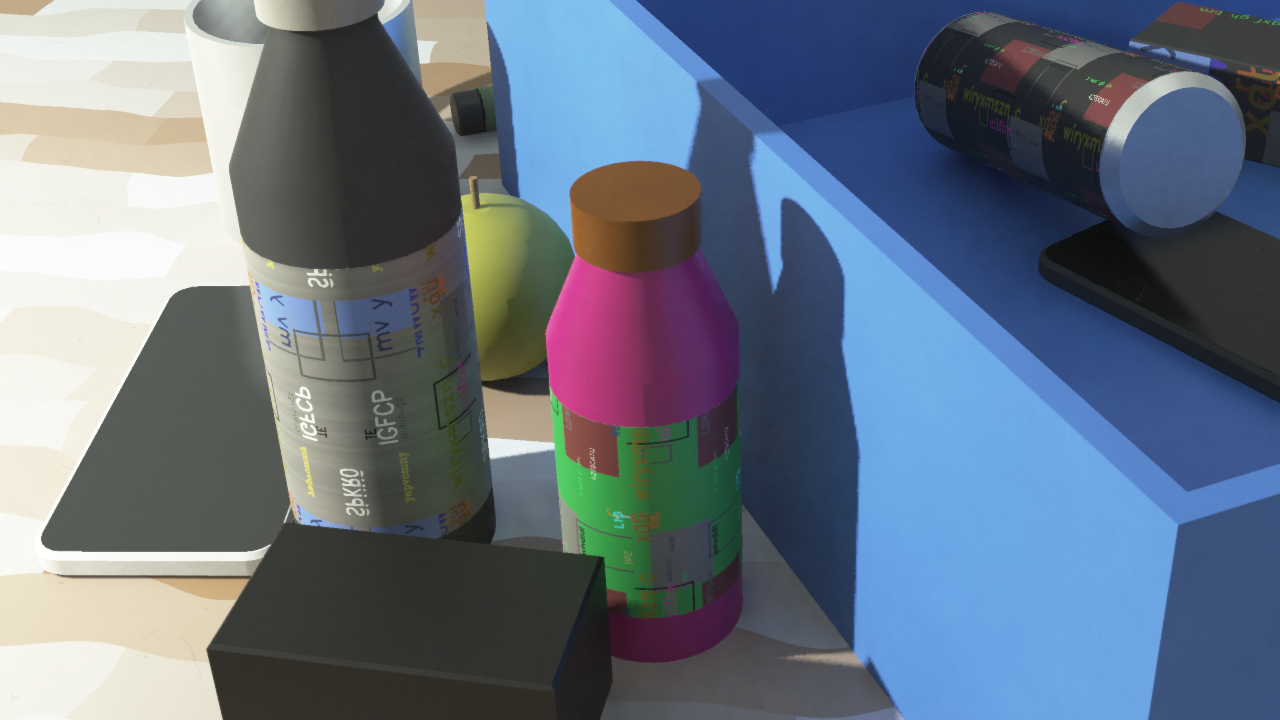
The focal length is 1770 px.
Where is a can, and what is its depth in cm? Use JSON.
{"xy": [1083, 121], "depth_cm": 55.8}
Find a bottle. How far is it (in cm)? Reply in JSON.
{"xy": [649, 412], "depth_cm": 40.7}
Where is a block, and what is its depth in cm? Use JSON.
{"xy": [413, 631], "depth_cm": 40.0}
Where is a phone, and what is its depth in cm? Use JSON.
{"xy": [179, 455], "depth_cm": 52.0}
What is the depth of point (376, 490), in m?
0.457
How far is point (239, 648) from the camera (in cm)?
39.8
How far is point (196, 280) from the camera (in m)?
0.624
